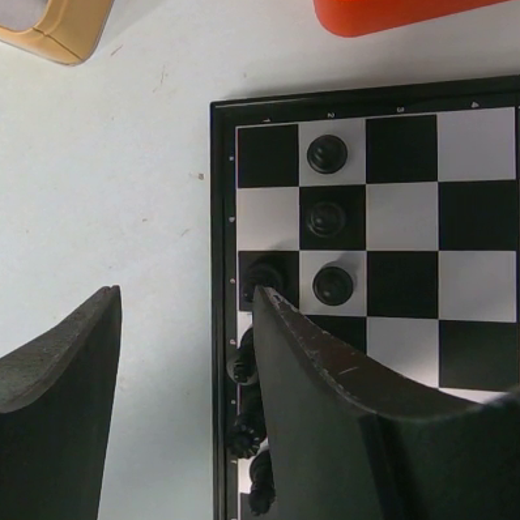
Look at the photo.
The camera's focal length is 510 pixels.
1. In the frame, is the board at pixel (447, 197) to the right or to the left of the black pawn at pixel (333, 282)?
right
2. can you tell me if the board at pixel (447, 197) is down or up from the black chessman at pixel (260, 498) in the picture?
up
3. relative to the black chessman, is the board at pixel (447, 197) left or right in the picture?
right
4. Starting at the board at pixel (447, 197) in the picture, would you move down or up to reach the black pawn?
down
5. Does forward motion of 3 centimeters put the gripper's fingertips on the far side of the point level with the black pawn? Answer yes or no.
no
